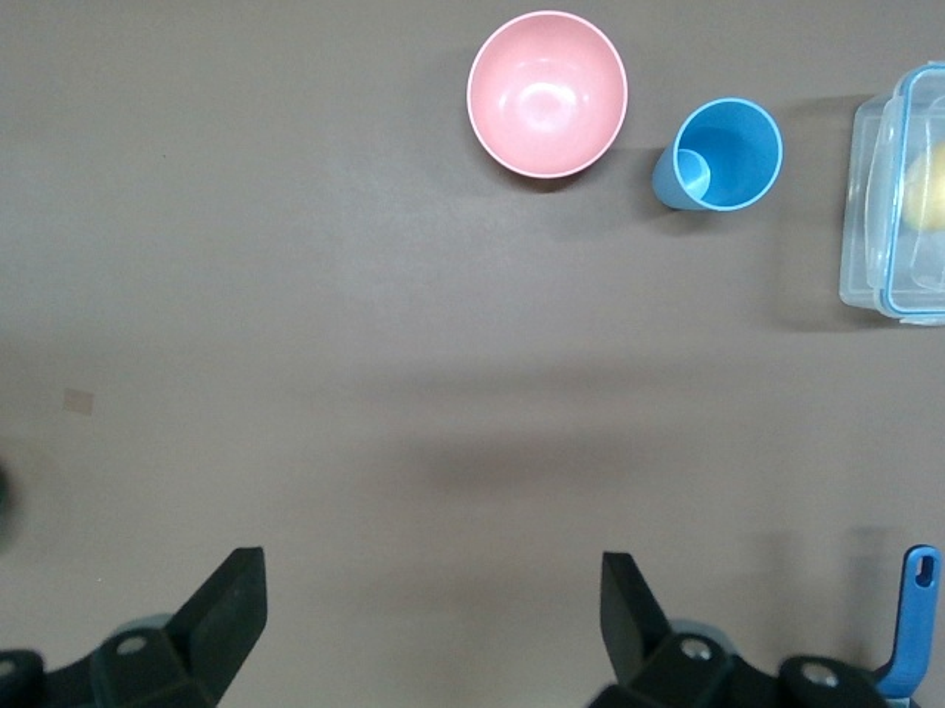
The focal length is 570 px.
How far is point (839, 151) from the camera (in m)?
0.532
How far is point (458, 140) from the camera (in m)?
0.536
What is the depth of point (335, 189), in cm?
54.4
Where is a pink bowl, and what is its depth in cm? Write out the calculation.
Location: (547, 92)
Opposite edges: (489, 152), (605, 36)
Size in pixels = sqrt((605 - 489)^2 + (152 - 36)^2) = 164 px
Physical size ≈ 13.5 cm
Distance from the camera = focal length * physical size / size in pixels = 570 * 13.5 / 164 = 46.9 cm
